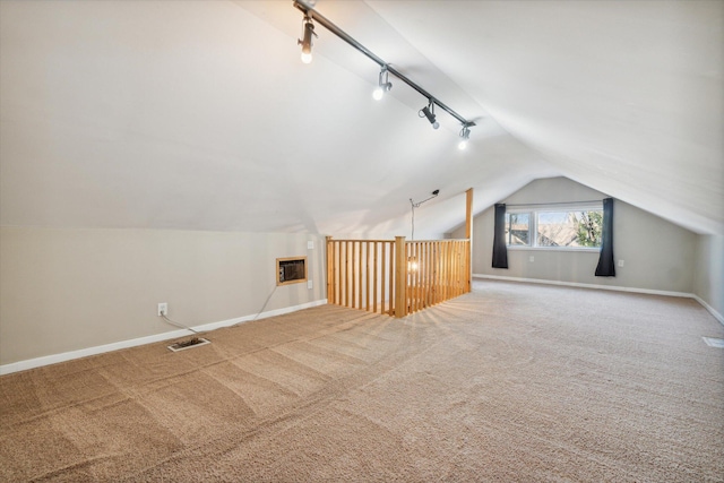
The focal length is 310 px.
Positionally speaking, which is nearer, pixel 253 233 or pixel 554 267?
pixel 253 233

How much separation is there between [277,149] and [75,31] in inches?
53.7

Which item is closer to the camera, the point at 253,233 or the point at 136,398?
the point at 136,398

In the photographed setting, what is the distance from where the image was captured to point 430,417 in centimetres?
174

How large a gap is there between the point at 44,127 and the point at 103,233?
116 centimetres

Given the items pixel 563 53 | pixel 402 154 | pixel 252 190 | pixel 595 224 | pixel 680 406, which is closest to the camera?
pixel 563 53

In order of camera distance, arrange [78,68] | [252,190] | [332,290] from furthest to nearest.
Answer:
[332,290] > [252,190] > [78,68]

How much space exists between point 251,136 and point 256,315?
7.26 feet

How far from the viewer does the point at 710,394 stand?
6.70 feet

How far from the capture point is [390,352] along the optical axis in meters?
2.69

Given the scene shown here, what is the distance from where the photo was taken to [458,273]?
5348 mm

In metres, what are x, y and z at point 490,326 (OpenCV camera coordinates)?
(1.47, 0.97, 3.49)

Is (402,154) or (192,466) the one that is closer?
(192,466)

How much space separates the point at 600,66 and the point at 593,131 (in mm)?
1130

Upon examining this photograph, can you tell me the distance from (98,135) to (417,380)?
8.73ft

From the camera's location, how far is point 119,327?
9.12 ft

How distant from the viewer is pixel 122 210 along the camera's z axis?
8.46ft

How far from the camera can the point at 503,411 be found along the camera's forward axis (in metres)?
1.82

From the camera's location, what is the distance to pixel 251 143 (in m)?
2.46

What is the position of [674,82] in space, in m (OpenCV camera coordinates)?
(1.06, -0.54, 1.04)

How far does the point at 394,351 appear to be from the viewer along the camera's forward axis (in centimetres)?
271

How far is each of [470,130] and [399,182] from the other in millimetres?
1071

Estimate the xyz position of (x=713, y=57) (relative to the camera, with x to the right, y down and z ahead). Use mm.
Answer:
(953, -500, 829)
